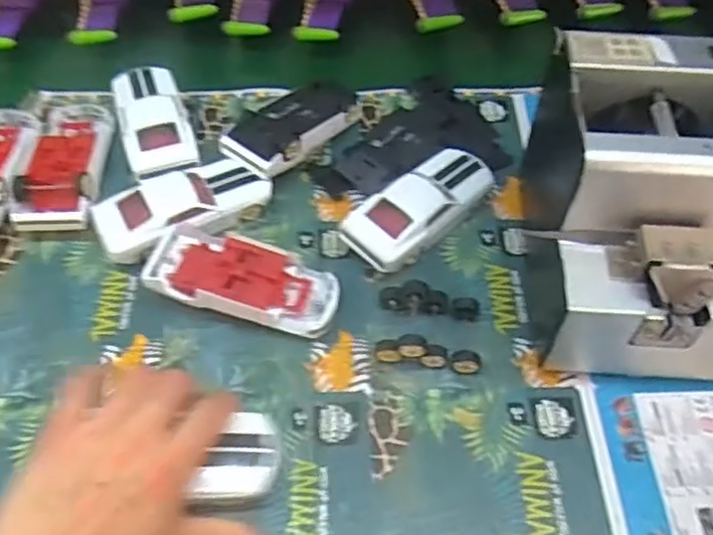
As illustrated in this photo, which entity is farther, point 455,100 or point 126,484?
point 455,100

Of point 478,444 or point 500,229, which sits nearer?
point 478,444

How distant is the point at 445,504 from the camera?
1.317 ft

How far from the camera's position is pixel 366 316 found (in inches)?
18.87

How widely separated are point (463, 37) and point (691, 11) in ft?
0.757

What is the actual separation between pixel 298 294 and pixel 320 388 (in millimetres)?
68

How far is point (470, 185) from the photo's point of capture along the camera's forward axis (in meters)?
0.526

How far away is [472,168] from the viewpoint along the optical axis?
1.765 ft

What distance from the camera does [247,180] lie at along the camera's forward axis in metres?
0.530

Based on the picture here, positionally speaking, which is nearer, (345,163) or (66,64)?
(345,163)

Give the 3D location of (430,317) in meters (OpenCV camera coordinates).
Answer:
(0.052, 0.035, 0.472)

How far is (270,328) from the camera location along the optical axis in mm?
472

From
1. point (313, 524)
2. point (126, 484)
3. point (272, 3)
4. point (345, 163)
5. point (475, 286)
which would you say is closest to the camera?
point (126, 484)

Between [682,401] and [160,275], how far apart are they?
36.5 cm

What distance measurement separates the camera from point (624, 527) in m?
0.393

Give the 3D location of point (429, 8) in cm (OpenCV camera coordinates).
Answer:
(7.2, -25.7, 66.1)

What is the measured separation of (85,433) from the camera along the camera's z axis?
362 millimetres

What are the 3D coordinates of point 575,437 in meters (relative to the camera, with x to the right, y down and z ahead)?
(0.141, 0.109, 0.428)

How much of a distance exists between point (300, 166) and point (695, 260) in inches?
12.45

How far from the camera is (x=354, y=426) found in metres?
0.431

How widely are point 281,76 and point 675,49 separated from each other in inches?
15.99

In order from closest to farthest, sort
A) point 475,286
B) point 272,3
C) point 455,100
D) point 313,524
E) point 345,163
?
1. point 313,524
2. point 475,286
3. point 345,163
4. point 455,100
5. point 272,3

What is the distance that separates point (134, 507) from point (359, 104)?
0.379 meters
